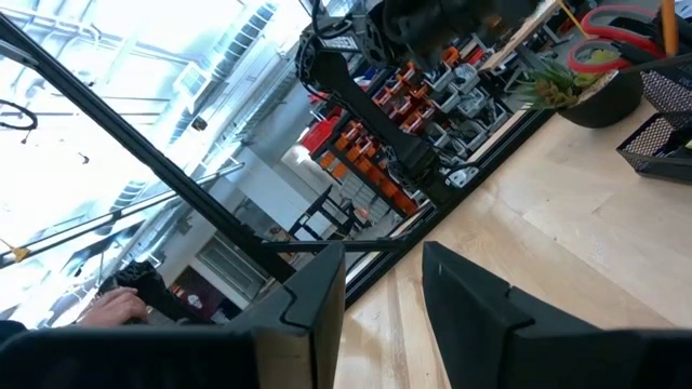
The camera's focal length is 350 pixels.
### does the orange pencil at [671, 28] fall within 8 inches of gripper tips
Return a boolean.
False

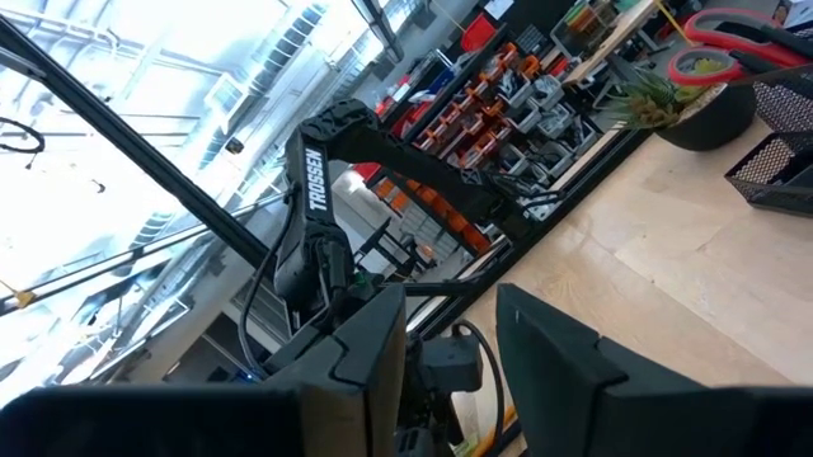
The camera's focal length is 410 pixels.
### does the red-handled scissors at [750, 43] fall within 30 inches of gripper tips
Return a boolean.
True

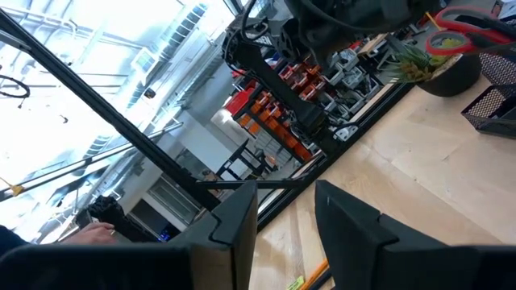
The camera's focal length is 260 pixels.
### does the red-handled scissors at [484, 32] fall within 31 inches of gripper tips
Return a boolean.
True

